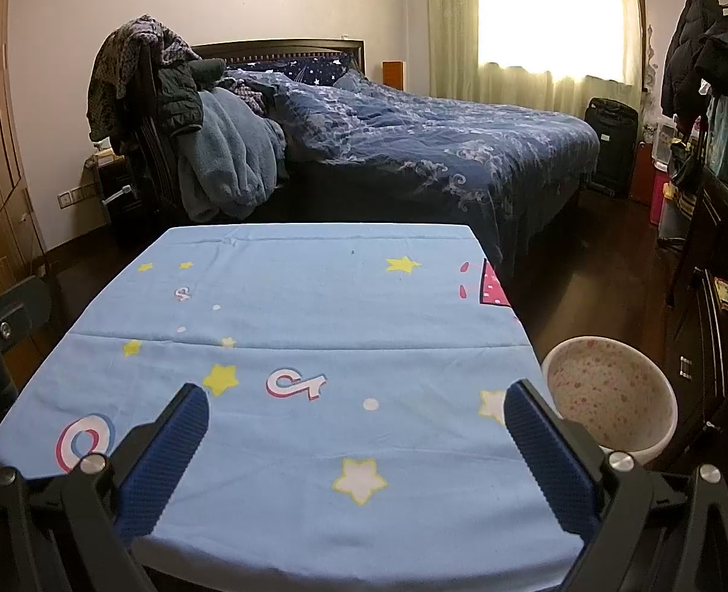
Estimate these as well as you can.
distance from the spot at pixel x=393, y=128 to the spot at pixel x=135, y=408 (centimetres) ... 106.2
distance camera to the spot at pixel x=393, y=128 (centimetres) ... 108.2
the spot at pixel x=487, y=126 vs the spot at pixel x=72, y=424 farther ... spot at pixel x=487, y=126
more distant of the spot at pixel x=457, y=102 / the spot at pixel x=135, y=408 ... spot at pixel x=457, y=102
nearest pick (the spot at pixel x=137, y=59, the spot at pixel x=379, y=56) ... spot at pixel x=137, y=59
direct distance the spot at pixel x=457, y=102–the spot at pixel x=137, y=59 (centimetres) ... 210.0
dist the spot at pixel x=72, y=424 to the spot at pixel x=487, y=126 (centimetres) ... 132.4
